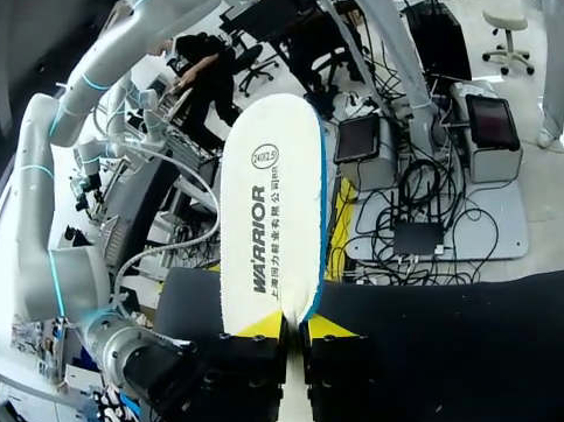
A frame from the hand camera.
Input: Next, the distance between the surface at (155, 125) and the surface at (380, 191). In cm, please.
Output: The distance is about 147 centimeters.
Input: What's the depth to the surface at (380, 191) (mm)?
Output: Its depth is about 1066 millimeters.
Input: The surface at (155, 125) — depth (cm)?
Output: 147 centimeters from the camera.
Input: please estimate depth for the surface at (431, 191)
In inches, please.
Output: Around 35 inches.
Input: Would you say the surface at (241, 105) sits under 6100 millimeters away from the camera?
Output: yes
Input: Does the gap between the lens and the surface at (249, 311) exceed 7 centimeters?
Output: yes
